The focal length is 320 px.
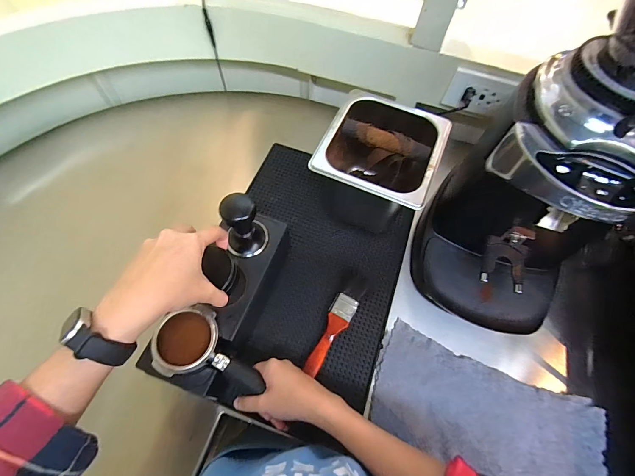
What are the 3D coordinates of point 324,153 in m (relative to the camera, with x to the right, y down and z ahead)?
(0.010, -0.115, 0.436)

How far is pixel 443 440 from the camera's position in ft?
1.36

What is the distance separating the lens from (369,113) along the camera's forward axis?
498mm

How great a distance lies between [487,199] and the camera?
439mm

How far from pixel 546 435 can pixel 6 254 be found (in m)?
0.98

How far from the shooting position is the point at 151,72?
668 millimetres

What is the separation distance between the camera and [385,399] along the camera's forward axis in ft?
1.43

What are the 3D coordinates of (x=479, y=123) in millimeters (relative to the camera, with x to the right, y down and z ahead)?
(297, -210, 590)

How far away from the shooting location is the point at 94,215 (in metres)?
0.76

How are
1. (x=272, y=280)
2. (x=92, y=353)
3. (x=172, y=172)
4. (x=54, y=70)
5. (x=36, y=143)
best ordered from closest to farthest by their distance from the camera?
(x=92, y=353) → (x=272, y=280) → (x=54, y=70) → (x=36, y=143) → (x=172, y=172)

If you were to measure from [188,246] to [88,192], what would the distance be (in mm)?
610

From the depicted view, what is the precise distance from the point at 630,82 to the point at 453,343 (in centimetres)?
50.9

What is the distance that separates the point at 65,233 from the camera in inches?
28.36

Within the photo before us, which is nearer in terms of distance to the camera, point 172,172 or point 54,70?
point 54,70

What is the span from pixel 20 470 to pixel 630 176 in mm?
552

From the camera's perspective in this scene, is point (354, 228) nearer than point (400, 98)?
Yes

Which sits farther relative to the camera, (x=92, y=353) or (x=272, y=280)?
(x=272, y=280)

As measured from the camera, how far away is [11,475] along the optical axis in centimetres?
19.5

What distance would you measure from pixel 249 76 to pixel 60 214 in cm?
51.5

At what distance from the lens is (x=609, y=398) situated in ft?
1.59

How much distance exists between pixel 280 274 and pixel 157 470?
40.0 centimetres

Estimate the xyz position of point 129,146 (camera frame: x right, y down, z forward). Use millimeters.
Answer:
(-449, -220, 768)

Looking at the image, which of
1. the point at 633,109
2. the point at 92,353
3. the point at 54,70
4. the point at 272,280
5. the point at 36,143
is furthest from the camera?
the point at 36,143
